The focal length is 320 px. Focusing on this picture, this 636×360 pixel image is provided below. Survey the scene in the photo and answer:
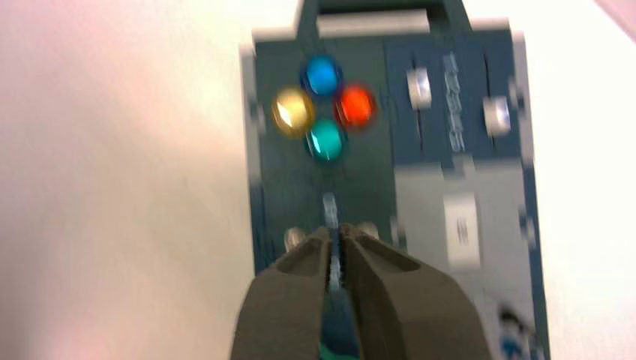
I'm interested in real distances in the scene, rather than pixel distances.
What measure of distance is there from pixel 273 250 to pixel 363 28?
0.200 m

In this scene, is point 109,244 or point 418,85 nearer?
point 418,85

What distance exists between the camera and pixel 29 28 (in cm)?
32.8

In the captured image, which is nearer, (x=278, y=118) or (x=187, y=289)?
(x=278, y=118)

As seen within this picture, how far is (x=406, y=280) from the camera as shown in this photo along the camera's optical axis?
8.3 cm

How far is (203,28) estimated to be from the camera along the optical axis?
0.331m

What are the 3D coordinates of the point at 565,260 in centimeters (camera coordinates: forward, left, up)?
(33.0, -26.1, -8.6)

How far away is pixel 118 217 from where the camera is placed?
0.324m

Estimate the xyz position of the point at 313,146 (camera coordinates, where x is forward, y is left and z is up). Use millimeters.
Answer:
(237, 3, 23)

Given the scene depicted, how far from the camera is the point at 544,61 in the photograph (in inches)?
13.22

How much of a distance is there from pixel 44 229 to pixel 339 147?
0.316m

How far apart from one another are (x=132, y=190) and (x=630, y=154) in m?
0.521

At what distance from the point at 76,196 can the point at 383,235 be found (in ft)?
1.014

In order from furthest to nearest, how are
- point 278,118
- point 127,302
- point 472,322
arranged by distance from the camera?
point 127,302 > point 278,118 > point 472,322

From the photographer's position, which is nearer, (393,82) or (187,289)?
(393,82)

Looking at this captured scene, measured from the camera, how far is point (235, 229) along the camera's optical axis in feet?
1.069

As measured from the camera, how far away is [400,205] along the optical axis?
0.799 ft

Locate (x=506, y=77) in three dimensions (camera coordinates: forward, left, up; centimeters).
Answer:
(24.5, -14.7, 7.8)

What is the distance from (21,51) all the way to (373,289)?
431 millimetres

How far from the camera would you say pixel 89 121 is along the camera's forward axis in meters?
0.326

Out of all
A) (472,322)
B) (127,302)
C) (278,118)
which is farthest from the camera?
(127,302)

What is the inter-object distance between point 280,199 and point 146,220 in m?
0.170

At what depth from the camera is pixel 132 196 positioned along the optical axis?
325mm
